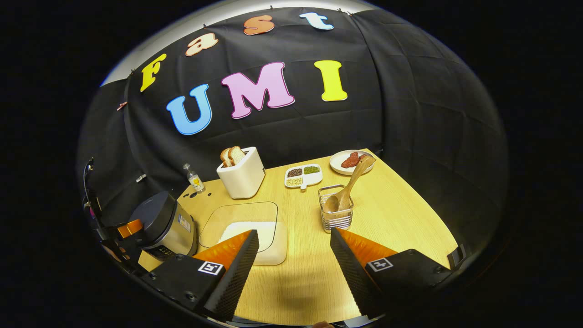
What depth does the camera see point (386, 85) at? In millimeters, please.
660
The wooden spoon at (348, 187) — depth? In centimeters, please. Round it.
32
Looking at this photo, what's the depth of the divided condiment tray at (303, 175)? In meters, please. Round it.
0.63
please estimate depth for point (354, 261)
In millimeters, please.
74
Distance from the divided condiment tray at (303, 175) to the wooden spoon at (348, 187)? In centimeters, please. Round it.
31
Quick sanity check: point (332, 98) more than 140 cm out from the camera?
Nope.
